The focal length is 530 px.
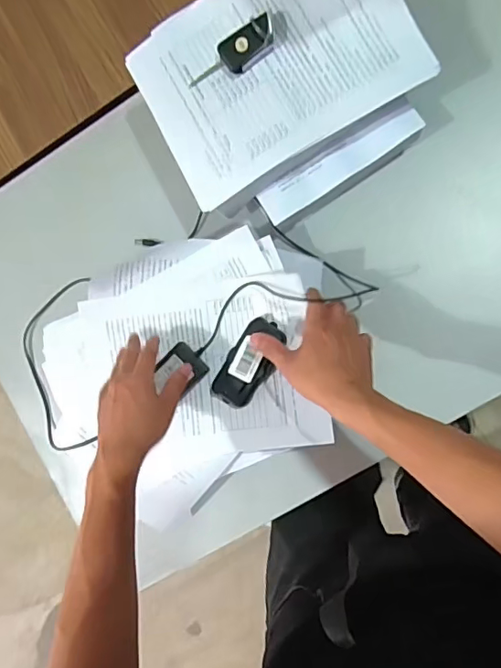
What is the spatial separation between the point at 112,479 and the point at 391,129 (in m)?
0.489

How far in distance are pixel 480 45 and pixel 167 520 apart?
724mm

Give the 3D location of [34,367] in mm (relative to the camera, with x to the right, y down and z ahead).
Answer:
(-303, 47, 742)

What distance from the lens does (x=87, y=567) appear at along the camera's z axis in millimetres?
440

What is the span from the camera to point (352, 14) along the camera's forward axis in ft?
1.852

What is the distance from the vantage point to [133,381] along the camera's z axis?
554 millimetres

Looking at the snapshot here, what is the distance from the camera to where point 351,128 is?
2.046 ft

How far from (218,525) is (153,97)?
545 millimetres

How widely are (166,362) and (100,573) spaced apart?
0.248m

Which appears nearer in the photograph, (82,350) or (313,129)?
(313,129)

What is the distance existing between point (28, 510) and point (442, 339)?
1337 mm

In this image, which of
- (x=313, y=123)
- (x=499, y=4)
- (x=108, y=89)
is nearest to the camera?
(x=313, y=123)

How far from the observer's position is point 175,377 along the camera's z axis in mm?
581

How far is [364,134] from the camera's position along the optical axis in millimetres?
620

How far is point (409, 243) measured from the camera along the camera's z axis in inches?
26.51

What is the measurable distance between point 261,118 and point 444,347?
0.355 metres

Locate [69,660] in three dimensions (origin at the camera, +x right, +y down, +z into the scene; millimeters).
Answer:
(-135, 244, 396)

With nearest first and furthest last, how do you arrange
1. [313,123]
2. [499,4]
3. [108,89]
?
[313,123], [499,4], [108,89]

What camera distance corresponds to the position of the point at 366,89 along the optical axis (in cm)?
57.2

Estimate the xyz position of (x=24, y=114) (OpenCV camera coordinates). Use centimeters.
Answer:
(-32.2, -31.2, 75.3)

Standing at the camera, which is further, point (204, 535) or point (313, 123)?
point (204, 535)

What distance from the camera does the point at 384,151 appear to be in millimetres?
623
